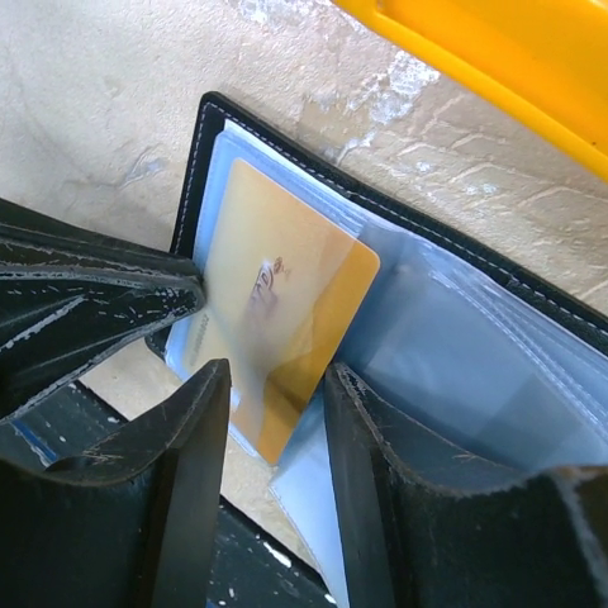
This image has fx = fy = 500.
Is the gripper lined up with the pale VIP card at (x=289, y=278) to within 0.41 inches?
a. No
b. Yes
Answer: a
The distance from the gripper fingertips to the yellow bin at (x=582, y=69) is what?
a. 18.1 inches
b. 4.2 inches
c. 8.7 inches
d. 37.6 inches
Answer: b
How far should I advance the hand so its fingertips are level with the pale VIP card at (x=289, y=278)?
Answer: 0.6 inches
